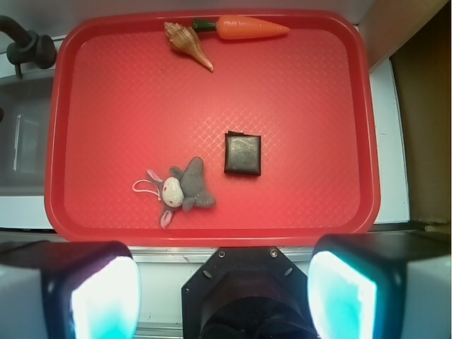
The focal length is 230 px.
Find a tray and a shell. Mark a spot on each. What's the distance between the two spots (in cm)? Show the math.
Tray: at (128, 106), depth ≈ 30.7 cm
Shell: at (186, 42), depth ≈ 29.0 cm
Gap across the image ≈ 11.1 cm
Depth gap = 30.7 − 29.0 = 1.7 cm
Distance = √(gap across the image² + depth gap²) = √(11.1² + 1.7²) = 11.2 cm
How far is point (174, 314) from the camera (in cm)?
27.9
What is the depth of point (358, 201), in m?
0.280
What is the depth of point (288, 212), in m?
0.283
